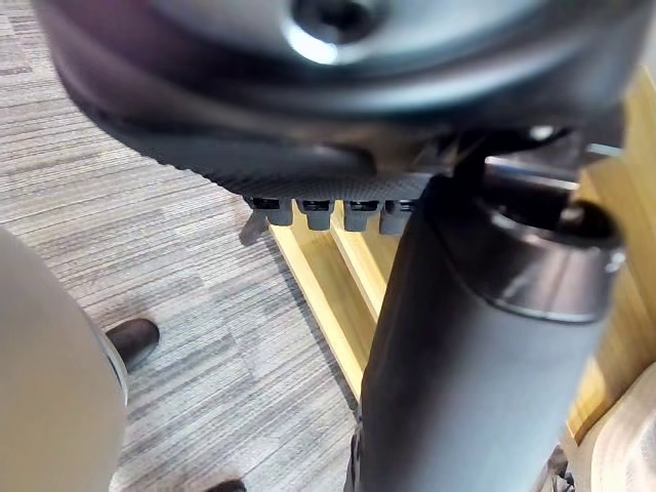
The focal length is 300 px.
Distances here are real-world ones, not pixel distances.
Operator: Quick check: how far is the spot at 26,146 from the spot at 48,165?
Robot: approx. 0.040 metres
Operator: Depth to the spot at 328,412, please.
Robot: approx. 0.590 metres
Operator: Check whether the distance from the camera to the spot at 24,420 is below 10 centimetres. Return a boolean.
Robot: false
